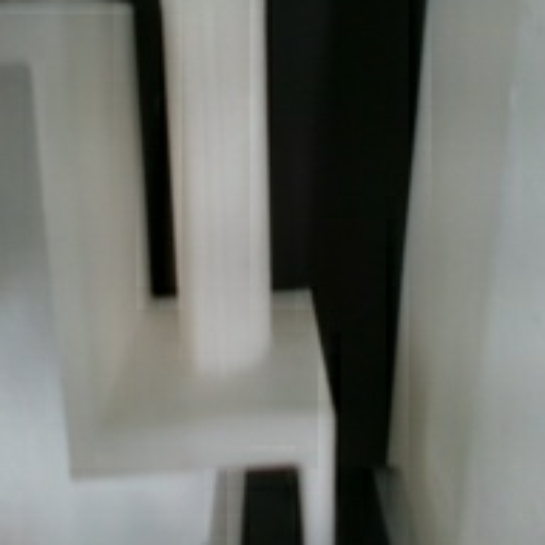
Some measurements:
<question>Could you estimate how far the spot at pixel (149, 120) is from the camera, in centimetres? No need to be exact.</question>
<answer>I'd estimate 7 centimetres.</answer>
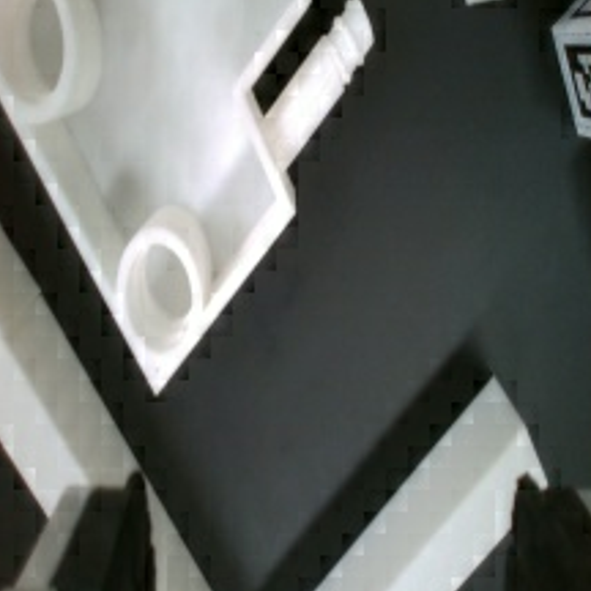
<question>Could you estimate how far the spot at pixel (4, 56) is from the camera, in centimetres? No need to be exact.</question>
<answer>I'd estimate 16 centimetres.</answer>
